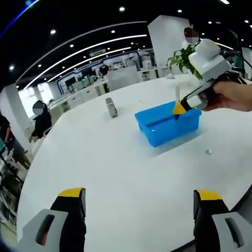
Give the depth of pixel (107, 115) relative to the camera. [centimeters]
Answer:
56.0 centimeters.
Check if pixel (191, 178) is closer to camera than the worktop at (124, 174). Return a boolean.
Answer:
True
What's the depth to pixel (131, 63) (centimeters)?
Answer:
329.4 centimeters.
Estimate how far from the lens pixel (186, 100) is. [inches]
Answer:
8.4 inches.
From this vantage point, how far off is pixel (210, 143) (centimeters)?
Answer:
21.9 centimeters.
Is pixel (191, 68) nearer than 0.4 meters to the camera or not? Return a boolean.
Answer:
False
